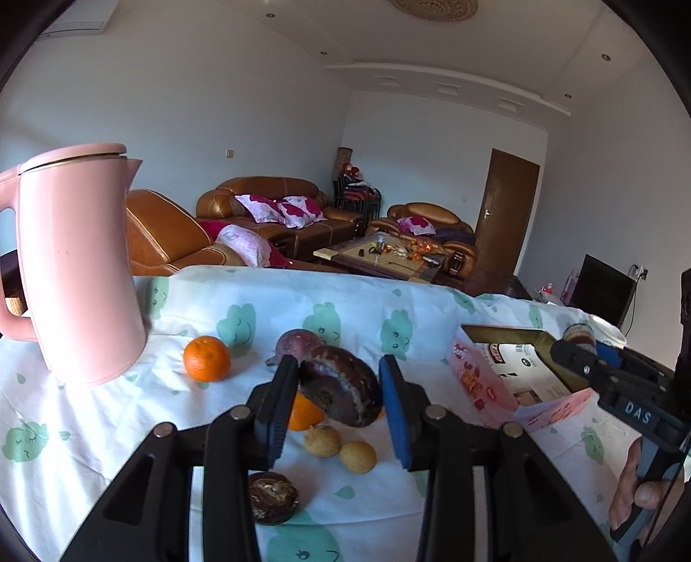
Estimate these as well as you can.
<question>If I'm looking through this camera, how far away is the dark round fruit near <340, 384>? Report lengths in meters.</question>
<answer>0.103 m</answer>
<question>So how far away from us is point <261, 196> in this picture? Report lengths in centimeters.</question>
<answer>255.6 cm</answer>
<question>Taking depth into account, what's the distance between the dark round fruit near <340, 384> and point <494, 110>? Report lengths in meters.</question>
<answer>4.908 m</answer>
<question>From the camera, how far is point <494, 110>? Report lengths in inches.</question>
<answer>116.2 in</answer>
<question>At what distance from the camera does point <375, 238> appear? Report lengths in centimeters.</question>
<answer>235.0 cm</answer>
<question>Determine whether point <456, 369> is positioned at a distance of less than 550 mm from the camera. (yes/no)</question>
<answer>yes</answer>
